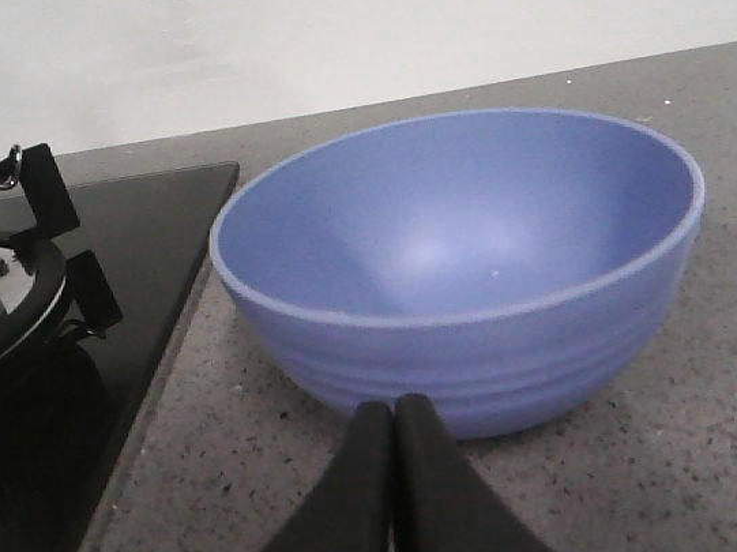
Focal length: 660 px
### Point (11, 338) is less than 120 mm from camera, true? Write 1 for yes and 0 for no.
0

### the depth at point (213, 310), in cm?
About 31.5 cm.

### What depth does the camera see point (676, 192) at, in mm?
About 199 mm.

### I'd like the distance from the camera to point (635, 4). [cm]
About 53.8 cm.

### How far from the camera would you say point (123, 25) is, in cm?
About 52.2 cm.

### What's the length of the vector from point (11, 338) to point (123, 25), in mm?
About 313 mm.

